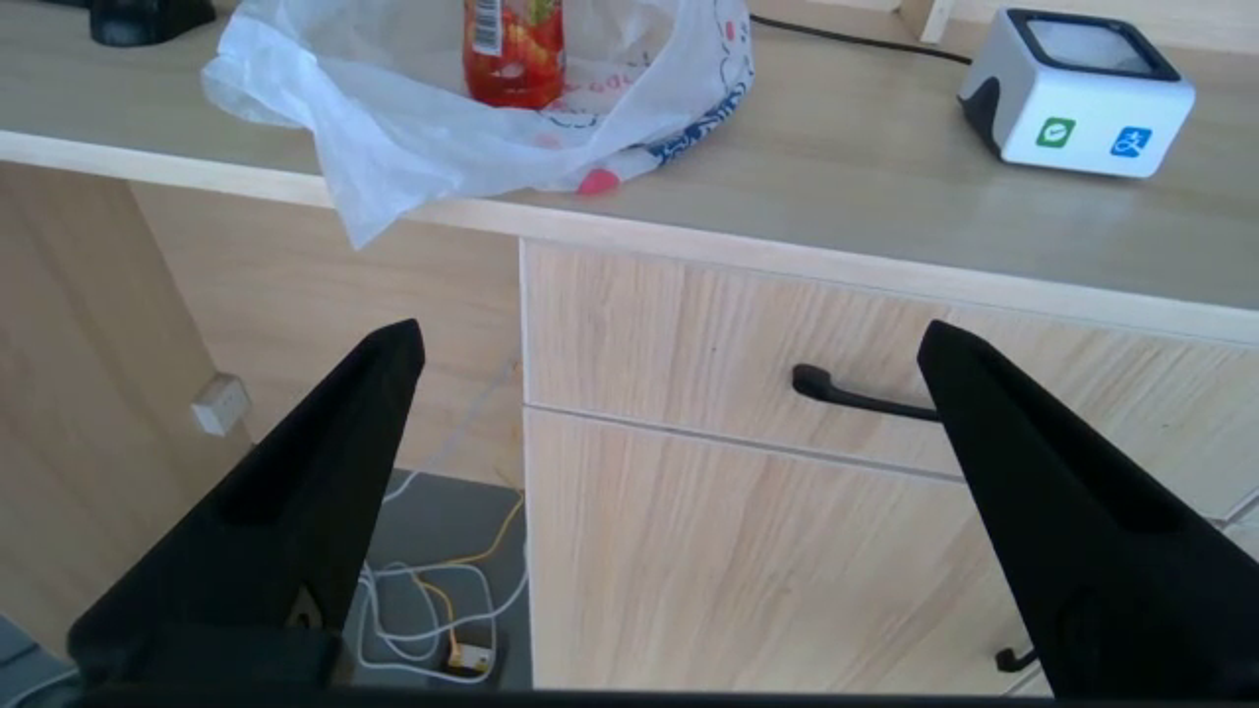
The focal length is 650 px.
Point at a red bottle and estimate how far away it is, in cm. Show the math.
Position in the image: (516, 46)
Edges: (463, 55), (559, 55)
Apparent size = 559 - 463 = 96 px
Physical size ~ 5.7 cm
Distance = focal length * physical size / apparent size = 650 * 5.7 / 96 = 38.6 cm
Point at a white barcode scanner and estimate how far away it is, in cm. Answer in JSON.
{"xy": [1080, 89], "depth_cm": 37.7}
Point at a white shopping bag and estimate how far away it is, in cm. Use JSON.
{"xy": [394, 118], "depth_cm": 26.3}
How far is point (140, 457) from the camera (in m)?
1.03
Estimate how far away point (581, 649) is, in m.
0.66
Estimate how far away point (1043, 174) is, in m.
0.40
